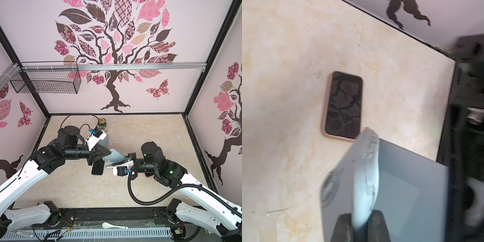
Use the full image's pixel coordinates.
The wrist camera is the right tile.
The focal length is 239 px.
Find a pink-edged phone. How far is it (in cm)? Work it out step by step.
Location: (344, 106)
Endpoints: (326, 103), (361, 109)
Size in pixels = sqrt((361 - 326)^2 + (109 - 103)^2) = 36 px
Actual size ≈ 7.1 cm
Distance = focal length * actual size / size in pixels = 239 * 7.1 / 36 = 47.1 cm
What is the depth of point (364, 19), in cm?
66.7
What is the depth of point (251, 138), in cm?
41.0
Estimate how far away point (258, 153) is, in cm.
39.8
